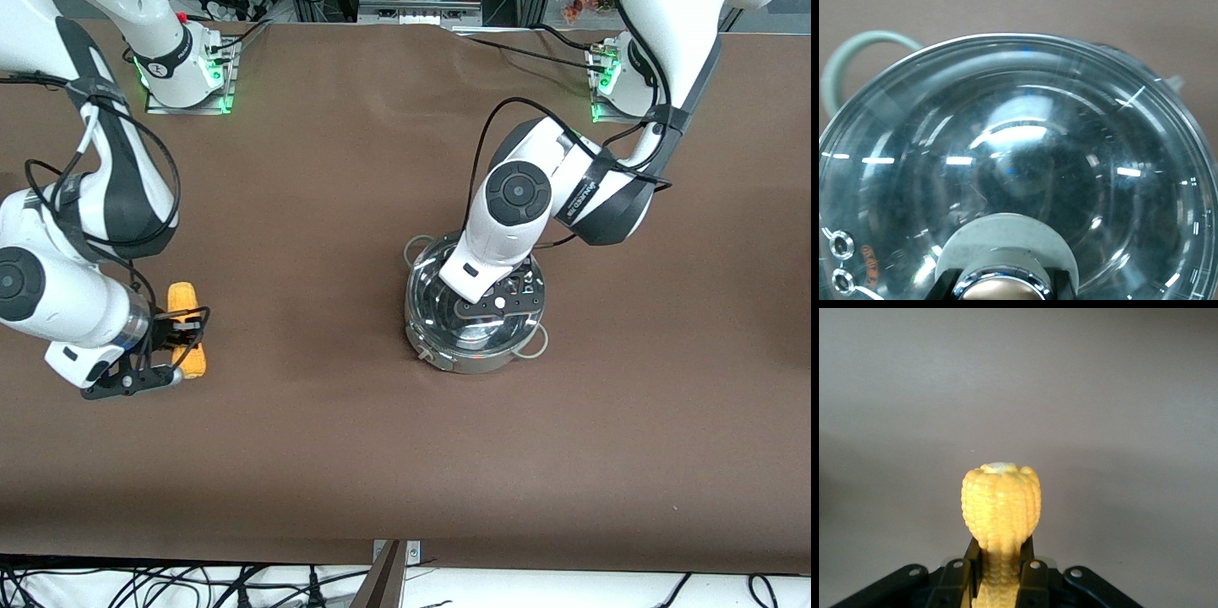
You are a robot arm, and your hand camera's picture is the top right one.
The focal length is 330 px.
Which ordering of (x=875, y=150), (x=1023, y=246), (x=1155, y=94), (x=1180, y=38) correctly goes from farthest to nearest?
(x=1180, y=38)
(x=875, y=150)
(x=1155, y=94)
(x=1023, y=246)

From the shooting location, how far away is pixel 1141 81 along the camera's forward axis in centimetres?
16.6

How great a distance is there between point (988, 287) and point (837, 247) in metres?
0.112

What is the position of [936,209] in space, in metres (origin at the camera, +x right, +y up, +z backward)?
(-0.050, -0.036, -0.199)

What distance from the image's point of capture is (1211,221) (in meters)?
0.173

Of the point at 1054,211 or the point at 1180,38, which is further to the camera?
the point at 1180,38

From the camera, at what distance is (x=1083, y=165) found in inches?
7.44

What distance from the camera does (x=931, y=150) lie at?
0.635 feet

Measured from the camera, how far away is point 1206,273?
0.175 metres

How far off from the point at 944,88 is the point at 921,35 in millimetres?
156

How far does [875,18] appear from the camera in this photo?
30.7 cm

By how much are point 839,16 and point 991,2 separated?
0.140 metres

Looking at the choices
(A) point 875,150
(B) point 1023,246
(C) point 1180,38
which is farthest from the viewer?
(C) point 1180,38

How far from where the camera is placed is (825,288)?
18.8 cm

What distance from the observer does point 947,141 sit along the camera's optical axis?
0.630ft

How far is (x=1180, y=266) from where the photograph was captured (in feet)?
0.591

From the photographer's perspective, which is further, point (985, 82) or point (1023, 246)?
point (985, 82)

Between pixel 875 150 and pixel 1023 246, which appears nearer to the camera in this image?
pixel 1023 246

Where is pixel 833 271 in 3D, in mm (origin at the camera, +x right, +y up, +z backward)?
(-108, -71, -189)

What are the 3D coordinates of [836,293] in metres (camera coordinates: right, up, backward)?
(-0.107, -0.084, -0.190)

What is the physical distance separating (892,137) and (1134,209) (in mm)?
146

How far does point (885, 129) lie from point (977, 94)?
0.055 m
